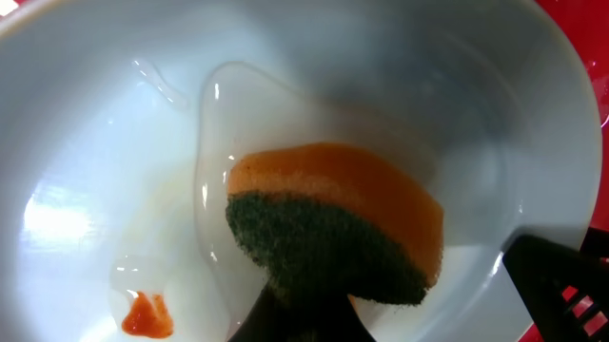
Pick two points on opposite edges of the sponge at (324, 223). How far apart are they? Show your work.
Actual span ≈ 7.2 cm
Opposite edges: (228, 223), (442, 223)
Span in pixels = 442 − 228 = 214 px
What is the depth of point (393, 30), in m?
0.083
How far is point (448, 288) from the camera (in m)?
0.124
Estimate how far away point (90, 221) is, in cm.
8.8
